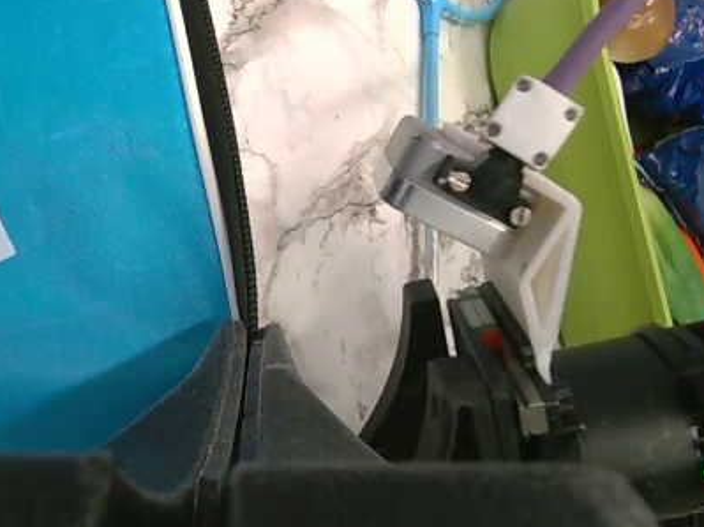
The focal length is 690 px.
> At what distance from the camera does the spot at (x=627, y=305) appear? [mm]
450 millimetres.
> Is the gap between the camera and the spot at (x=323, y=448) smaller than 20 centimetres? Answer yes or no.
Yes
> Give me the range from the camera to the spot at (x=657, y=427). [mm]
Roughly 205 millimetres from the viewpoint.
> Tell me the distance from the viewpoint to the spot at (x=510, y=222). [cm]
Roughly 19.3 centimetres from the viewpoint.
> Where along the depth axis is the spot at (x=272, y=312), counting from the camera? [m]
About 0.280 metres from the camera.
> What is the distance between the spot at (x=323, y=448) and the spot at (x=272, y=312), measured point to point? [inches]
Looks like 7.8 inches.
